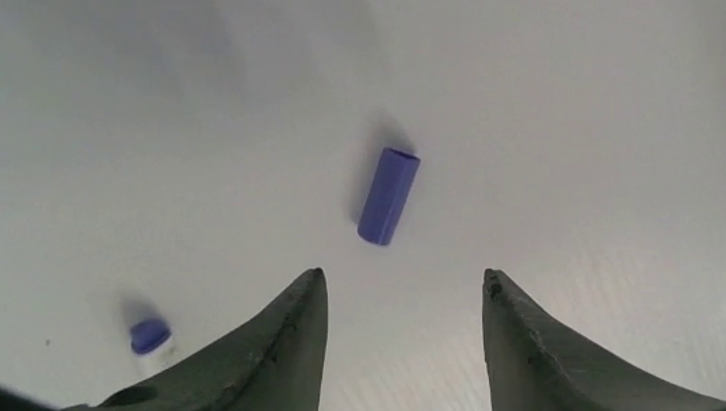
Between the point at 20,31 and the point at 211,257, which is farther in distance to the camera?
the point at 211,257

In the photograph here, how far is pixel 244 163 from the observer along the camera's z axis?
0.604 ft

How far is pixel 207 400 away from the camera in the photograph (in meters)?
0.069

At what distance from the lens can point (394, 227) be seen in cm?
19.2

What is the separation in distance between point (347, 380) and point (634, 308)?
0.112 m

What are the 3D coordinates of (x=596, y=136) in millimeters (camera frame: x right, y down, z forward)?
(79, -23, 192)

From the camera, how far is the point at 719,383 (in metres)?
0.229

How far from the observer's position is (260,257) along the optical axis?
194mm

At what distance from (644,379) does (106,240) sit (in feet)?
0.532

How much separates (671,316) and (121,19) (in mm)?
216

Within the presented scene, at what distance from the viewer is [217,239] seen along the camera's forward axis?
0.190m

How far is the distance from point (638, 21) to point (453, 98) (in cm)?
6.6

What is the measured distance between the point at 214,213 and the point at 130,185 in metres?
0.026

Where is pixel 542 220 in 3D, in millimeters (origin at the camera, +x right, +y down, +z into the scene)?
(63, 5, 199)

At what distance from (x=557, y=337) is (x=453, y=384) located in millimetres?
129

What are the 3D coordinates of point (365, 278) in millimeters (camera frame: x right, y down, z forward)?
(1, 25, 199)

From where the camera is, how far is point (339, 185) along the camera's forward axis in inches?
7.43

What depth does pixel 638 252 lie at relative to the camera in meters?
0.207

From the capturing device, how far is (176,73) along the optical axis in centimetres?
17.5
